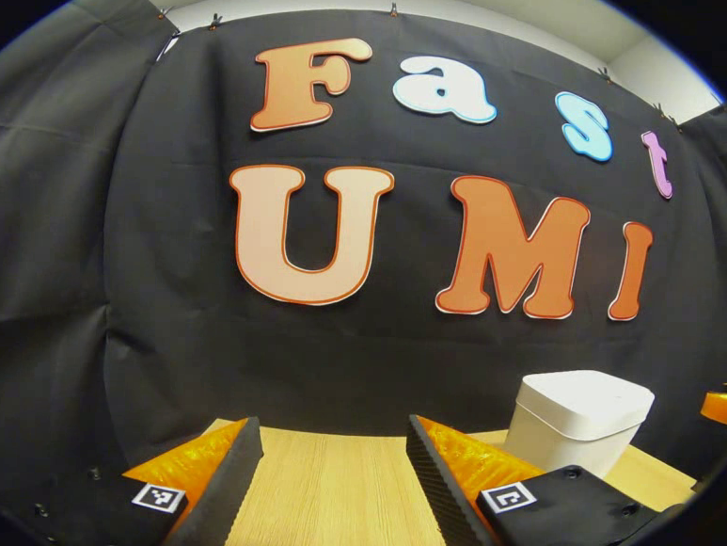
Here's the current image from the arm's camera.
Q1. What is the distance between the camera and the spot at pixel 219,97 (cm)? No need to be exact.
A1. 59 cm

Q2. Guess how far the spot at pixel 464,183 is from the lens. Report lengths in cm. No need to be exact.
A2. 57 cm

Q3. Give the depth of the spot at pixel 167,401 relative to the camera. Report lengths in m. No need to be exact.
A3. 0.51 m

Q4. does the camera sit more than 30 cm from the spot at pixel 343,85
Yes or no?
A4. Yes

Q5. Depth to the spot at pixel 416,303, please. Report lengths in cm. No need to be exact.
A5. 58 cm

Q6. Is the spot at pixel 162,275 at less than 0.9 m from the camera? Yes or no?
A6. Yes

